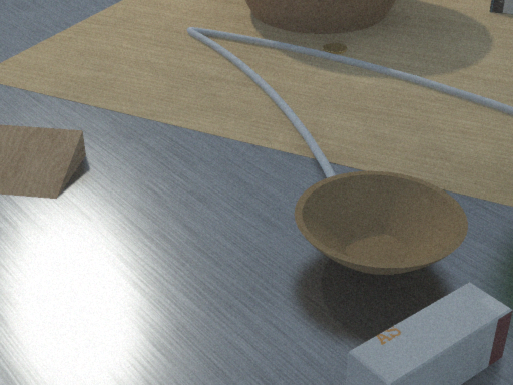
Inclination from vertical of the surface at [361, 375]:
0 degrees
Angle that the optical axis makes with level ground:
32 degrees
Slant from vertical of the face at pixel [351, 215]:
50 degrees
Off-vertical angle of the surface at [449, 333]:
90 degrees
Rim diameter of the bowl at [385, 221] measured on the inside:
7.9 centimeters
